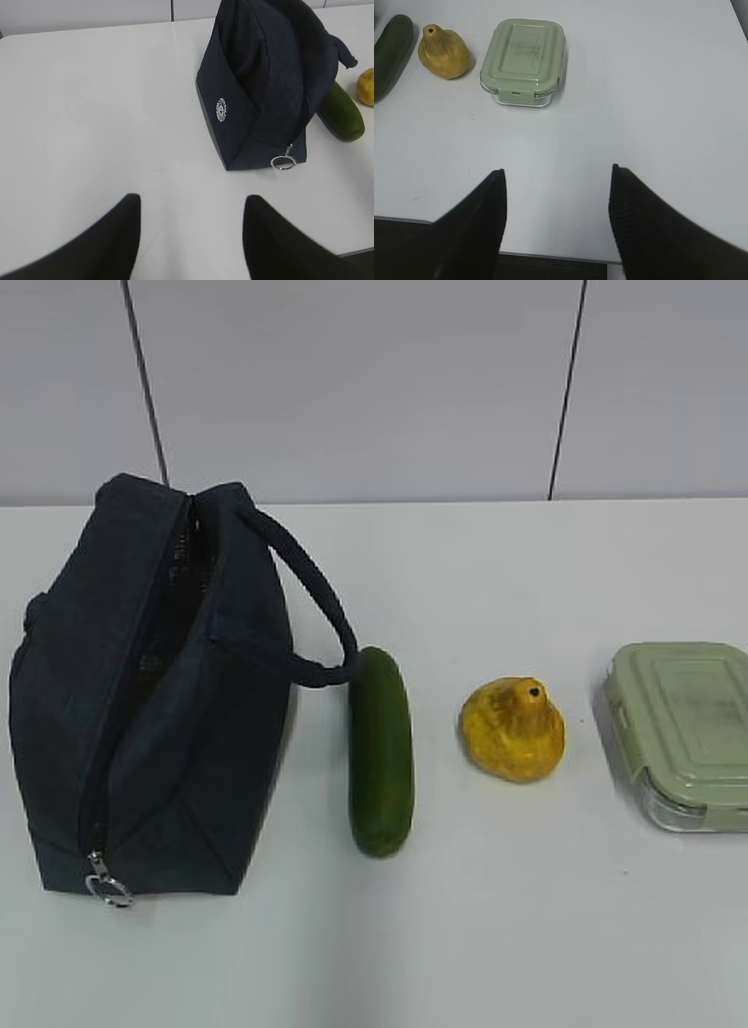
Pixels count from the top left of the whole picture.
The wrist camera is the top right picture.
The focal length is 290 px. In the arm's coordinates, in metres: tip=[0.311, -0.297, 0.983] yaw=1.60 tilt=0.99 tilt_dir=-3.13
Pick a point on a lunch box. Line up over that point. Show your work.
Lunch box: at (523, 61)
Spot straight below the gripper: (550, 262)
Gap right in the image: about -0.038 m
Gap up in the image: about 0.236 m
Image right, in the arm's axes = (cos(yaw), sin(yaw)) = (cos(1.60), sin(1.60)) = (-0.029, 1.000)
Image up, in the arm's axes = (-sin(yaw), cos(yaw)) = (-1.000, -0.029)
Move = gap right * image right + gap up * image up = -0.038 * (-0.029, 1.000) + 0.236 * (-1.000, -0.029) = (-0.235, -0.045) m
Goal = tip + move = (0.311, -0.297) + (-0.235, -0.045) = (0.076, -0.342) m
Length of the move = sqrt((-0.235)^2 + (-0.045)^2) = 0.239 m
Lined up already (within 0.02 m)? 0.239 >= 0.02, so no
